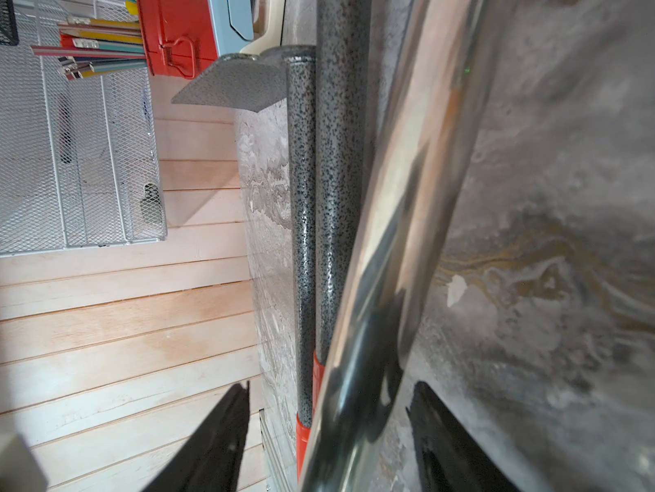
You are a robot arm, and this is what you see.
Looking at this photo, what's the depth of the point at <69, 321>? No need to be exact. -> Approximately 49 centimetres.
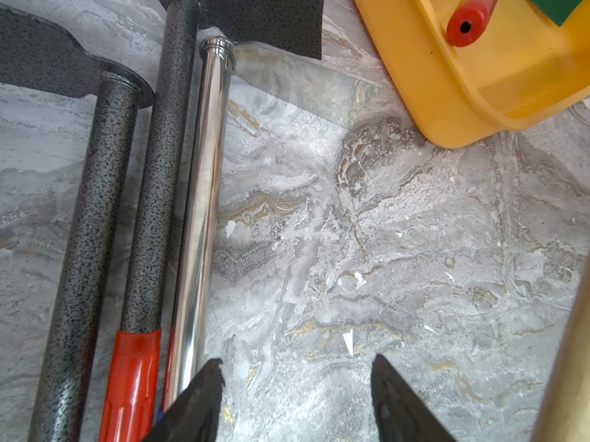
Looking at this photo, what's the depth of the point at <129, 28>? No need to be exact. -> Approximately 20 centimetres.
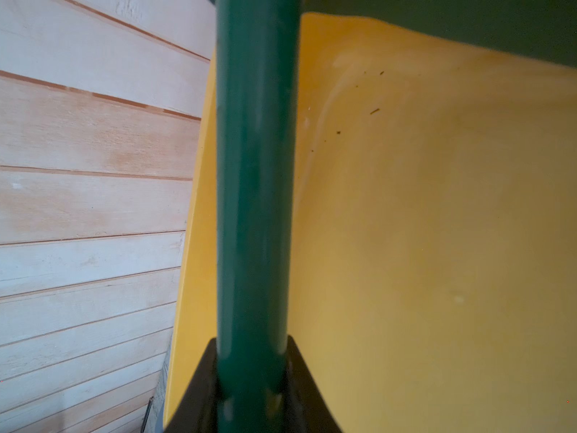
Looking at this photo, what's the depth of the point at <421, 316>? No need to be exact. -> Approximately 13 centimetres.
